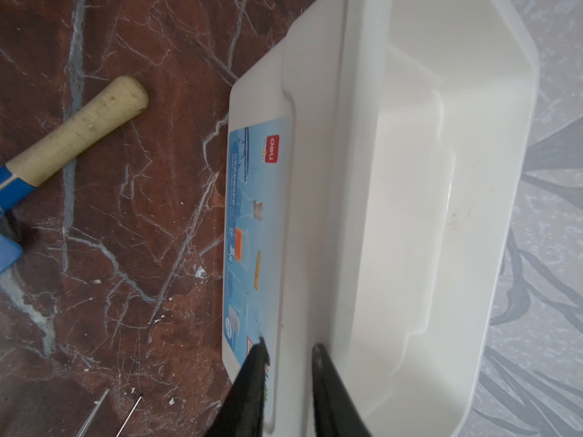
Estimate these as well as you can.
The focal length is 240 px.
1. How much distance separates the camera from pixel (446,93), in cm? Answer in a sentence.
Seen from the camera, pixel (446,93) lies at a depth of 24.0 centimeters.
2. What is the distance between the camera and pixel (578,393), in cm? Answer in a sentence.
The estimated depth of pixel (578,393) from the camera is 36.2 centimeters.
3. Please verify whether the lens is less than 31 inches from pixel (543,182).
yes
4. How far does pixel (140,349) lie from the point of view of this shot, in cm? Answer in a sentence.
Looking through the camera, pixel (140,349) is about 21.6 centimeters away.
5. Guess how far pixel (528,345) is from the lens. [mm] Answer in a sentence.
In camera coordinates, pixel (528,345) has a depth of 392 millimeters.
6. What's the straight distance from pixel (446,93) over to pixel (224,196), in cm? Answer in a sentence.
The estimated distance from pixel (224,196) to pixel (446,93) is 23.5 centimeters.
